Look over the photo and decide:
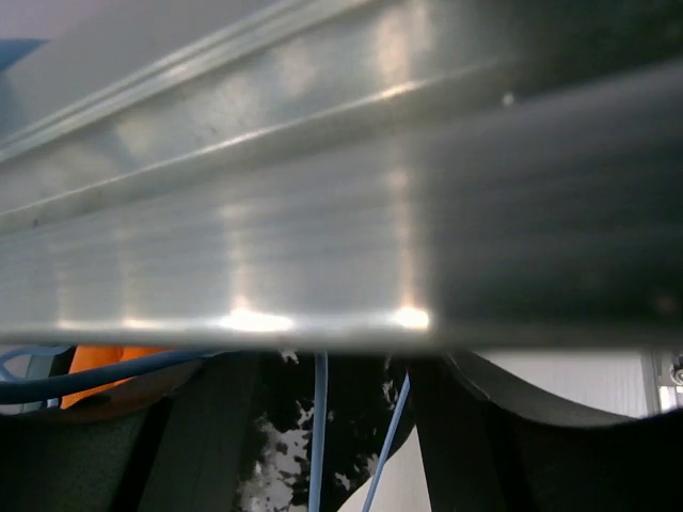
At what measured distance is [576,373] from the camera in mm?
436

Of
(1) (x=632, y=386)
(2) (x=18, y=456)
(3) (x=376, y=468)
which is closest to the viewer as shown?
(2) (x=18, y=456)

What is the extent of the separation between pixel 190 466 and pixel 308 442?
0.700 ft

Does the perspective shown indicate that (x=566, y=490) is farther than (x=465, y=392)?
No

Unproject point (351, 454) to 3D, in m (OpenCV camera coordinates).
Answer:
(0.007, 0.142, 0.303)

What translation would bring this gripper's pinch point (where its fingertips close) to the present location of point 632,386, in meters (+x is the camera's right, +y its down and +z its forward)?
(0.293, 0.106, 0.262)

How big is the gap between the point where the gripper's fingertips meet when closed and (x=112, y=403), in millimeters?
88

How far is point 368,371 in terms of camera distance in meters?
0.354

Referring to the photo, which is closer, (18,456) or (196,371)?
(18,456)

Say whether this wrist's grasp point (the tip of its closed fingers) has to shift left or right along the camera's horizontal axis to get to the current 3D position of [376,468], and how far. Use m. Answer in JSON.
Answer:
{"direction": "right", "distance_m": 0.031}

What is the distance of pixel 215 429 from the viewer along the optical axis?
94mm

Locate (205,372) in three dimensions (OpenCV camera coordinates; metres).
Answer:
(-0.029, 0.024, 0.088)

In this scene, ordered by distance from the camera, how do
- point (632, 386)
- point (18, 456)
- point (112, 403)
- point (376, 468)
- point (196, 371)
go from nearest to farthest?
point (18, 456), point (112, 403), point (196, 371), point (376, 468), point (632, 386)

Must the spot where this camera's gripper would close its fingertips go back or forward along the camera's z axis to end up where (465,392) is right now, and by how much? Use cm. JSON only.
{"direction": "back", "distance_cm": 6.8}

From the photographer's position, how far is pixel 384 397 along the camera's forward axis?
36.0 cm

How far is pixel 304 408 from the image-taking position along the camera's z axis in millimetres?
281

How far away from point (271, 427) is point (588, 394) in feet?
1.125

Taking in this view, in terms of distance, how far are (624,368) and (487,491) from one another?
1.442ft

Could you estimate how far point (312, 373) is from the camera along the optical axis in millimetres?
293

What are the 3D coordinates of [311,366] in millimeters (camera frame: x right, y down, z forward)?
(-21, 75, 294)

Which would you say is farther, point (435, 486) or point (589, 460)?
point (435, 486)

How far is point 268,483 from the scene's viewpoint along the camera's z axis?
0.832ft

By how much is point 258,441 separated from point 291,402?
0.031 meters

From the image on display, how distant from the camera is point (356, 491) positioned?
301 millimetres

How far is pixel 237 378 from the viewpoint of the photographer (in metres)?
0.113

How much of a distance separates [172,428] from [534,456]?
5.6cm

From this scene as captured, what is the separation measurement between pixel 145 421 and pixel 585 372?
1.567 feet
